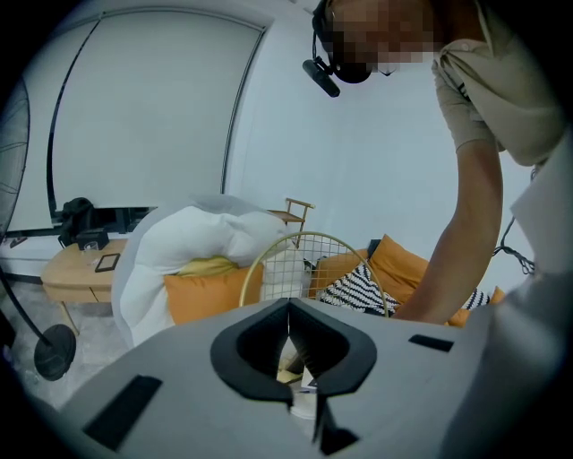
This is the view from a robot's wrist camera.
Prompt: Distance to the surface at column 356, row 152 exceeds distance to the surface at column 383, row 156 by how much (metres)?
Response: The gap is 0.194 meters.

Prompt: Need the closer of the orange cushion at column 208, row 298 and the surface at column 278, row 156 to the camera.
Response: Should be the orange cushion at column 208, row 298.

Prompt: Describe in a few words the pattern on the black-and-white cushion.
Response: Zigzag stripes

Prompt: How much farther than the surface at column 406, row 212 is the surface at column 338, row 188 from the camera (metres)?
Response: It's 0.494 meters deeper.

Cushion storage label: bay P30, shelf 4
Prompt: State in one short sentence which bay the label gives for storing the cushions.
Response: The cushions go in bay P30.

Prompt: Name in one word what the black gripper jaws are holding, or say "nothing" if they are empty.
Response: Nothing

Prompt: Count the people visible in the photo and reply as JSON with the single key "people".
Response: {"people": 1}

